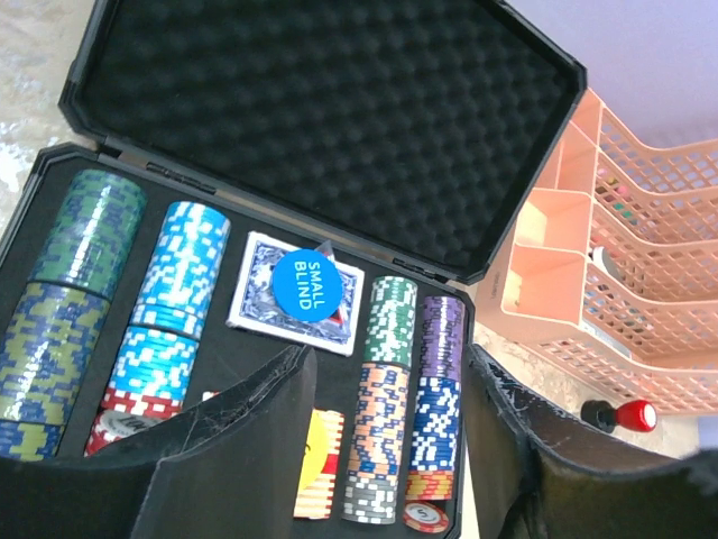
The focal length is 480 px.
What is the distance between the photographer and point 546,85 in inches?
15.48

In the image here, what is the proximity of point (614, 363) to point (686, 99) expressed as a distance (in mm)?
369

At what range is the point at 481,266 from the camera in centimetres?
42.8

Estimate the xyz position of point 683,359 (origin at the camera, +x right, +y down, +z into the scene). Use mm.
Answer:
(419, 117, 575)

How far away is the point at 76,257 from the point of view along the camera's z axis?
10.62 inches

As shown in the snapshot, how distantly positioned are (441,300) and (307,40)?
0.22 meters

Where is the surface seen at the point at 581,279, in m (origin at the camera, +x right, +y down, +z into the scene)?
(0.227, 0.010, 0.469)

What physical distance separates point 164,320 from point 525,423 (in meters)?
0.24

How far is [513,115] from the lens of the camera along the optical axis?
39.9cm

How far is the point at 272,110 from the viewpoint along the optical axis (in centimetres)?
34.3

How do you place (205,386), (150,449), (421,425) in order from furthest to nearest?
(421,425) → (205,386) → (150,449)

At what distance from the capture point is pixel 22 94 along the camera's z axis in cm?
34.1

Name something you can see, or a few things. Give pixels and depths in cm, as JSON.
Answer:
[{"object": "round blue button", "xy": [305, 285], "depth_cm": 32.4}, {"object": "peach rack", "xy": [716, 226], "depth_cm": 57.6}, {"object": "card deck", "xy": [266, 294], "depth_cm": 32.1}]

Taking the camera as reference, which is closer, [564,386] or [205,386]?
[205,386]

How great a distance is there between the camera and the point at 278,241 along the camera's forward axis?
0.34 metres

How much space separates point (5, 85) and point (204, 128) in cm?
12.8

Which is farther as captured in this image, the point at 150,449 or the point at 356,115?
the point at 356,115

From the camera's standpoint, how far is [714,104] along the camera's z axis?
0.58 metres
